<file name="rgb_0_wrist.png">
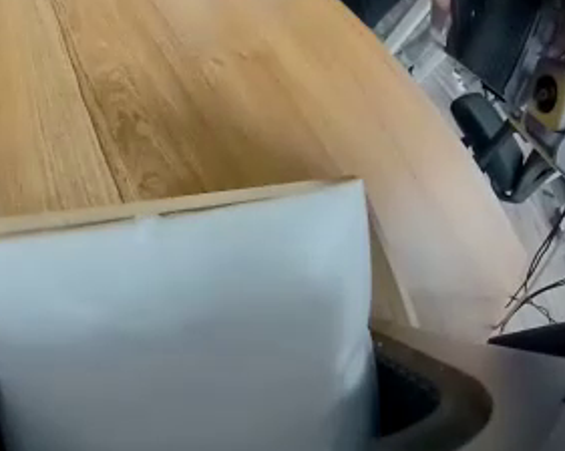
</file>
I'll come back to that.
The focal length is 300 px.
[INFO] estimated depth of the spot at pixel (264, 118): 263 mm.
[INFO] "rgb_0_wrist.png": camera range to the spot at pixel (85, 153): 171 mm.
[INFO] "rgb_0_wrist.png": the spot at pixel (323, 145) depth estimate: 286 mm.
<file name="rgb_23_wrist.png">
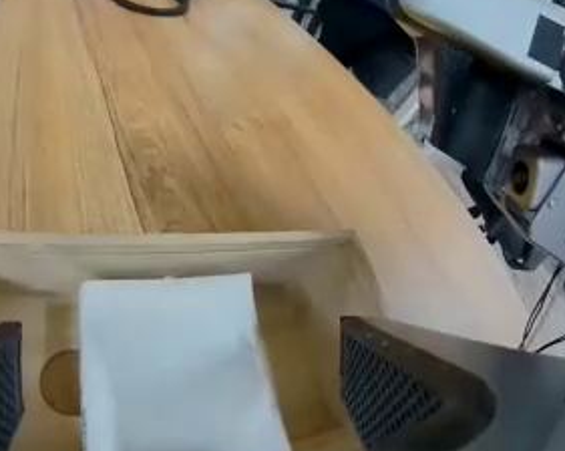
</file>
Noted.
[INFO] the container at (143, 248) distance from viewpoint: 134 mm.
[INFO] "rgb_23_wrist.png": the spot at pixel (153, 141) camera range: 255 mm.
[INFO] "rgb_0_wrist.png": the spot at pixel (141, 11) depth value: 244 mm.
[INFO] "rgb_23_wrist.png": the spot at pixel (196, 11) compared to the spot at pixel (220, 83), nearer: The spot at pixel (220, 83).
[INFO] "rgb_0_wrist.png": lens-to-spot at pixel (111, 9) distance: 226 mm.
